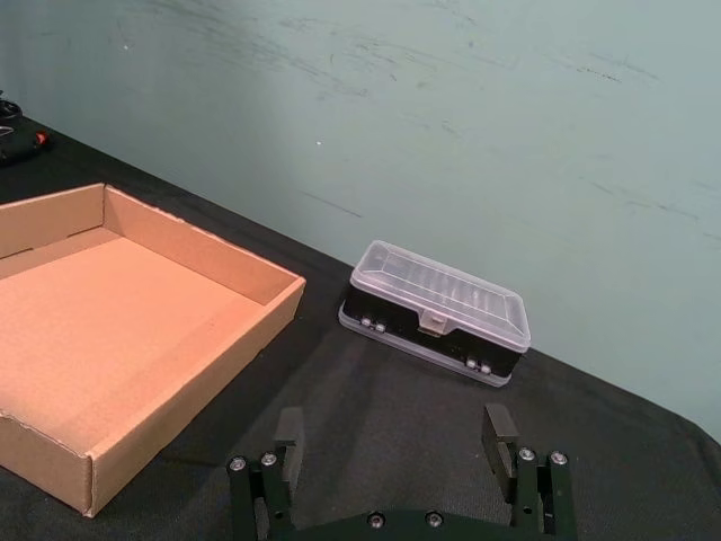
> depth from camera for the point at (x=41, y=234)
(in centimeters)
Roughly 33.7 centimeters.
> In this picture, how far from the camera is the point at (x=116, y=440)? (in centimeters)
About 18.4 centimeters.
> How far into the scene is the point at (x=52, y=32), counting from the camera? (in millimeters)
The point at (x=52, y=32) sits about 825 millimeters away.
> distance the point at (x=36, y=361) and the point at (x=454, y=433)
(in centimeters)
Around 26.9 centimeters, point to point.
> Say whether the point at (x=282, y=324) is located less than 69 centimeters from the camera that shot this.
Yep.
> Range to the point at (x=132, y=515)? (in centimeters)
Somewhere near 20.1 centimeters.
